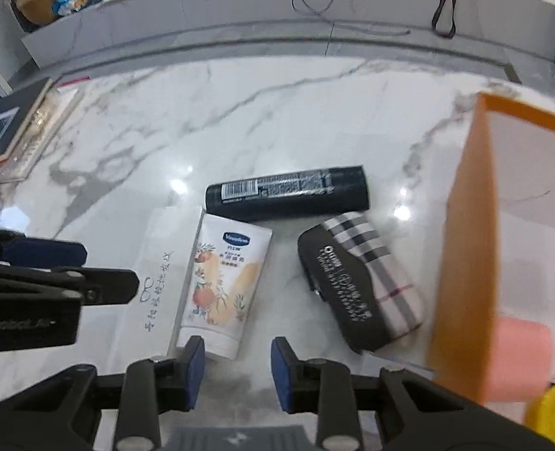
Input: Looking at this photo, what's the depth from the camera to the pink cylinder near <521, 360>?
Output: Maybe 16 cm.
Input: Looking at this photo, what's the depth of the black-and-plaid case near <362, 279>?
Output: Maybe 24 cm.
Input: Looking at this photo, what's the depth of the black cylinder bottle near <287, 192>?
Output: Maybe 28 cm.
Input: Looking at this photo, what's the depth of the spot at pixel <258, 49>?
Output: Maybe 135 cm.
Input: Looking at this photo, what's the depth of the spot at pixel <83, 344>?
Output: Maybe 26 cm.
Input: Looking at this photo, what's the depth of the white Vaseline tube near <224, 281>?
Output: Maybe 25 cm.
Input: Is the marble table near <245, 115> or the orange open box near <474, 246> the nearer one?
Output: The orange open box, by the look of it.
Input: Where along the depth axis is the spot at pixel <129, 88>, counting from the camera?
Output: It's about 50 cm away.
